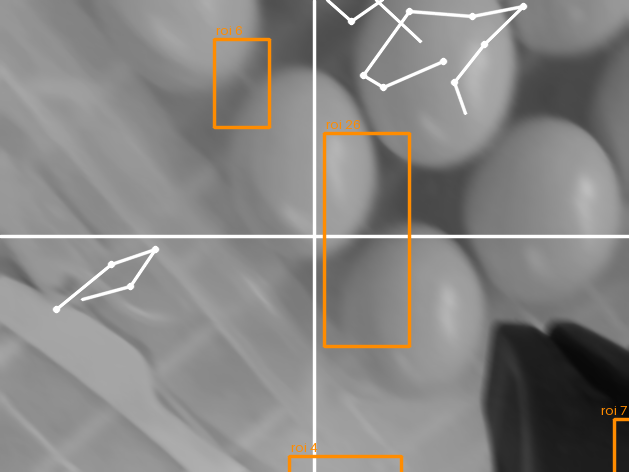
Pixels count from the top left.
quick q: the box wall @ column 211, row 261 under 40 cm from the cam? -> yep
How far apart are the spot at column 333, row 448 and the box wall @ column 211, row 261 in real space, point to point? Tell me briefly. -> Best guess: 8.7 cm.
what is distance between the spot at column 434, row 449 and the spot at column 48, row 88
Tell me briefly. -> Best guess: 19.4 cm.
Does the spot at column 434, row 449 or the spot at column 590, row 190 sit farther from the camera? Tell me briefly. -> The spot at column 434, row 449.
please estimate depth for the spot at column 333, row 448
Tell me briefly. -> Depth: 23.3 cm.
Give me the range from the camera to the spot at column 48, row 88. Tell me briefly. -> It's 21.2 cm away.
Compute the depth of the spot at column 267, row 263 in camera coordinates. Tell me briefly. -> 22.0 cm, roughly.
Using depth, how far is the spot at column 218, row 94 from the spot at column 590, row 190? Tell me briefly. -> Roughly 12.3 cm.
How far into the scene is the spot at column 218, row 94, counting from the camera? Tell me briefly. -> It's roughly 20.8 cm from the lens.
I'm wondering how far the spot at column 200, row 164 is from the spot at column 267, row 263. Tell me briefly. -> It's about 4.3 cm.
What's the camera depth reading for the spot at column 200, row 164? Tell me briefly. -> It's roughly 21.4 cm from the lens.
